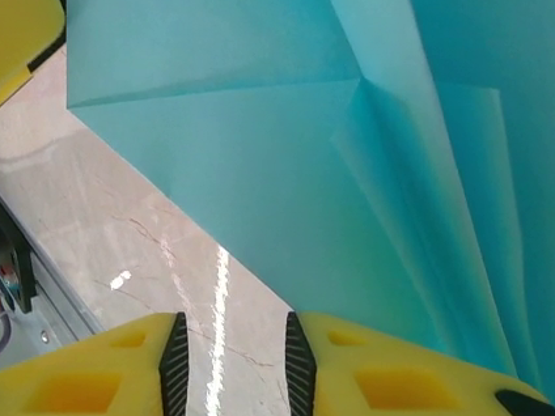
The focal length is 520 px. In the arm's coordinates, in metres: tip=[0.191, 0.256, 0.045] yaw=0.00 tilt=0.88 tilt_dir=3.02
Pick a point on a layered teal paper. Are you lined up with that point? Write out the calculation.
Layered teal paper: at (334, 38)
Where the gripper would land, going straight down: (347, 272)
Offset right in the image ≈ -0.011 m
Offset up in the image ≈ 0.049 m
Image right, in the arm's axes = (cos(yaw), sin(yaw)) = (cos(0.00), sin(0.00)) = (1.000, 0.000)
Image up, in the arm's axes = (-sin(yaw), cos(yaw)) = (0.000, 1.000)
Move = offset right × image right + offset up × image up = -0.011 × (1.000, 0.000) + 0.049 × (0.000, 1.000) = (-0.011, 0.049) m
New position = tip + move = (0.191, 0.256) + (-0.011, 0.049) = (0.180, 0.305) m
Distance to move = √((-0.011)² + 0.049²) = 0.050 m
Lined up (within 0.02 m)? 0.050 ≥ 0.02, so no
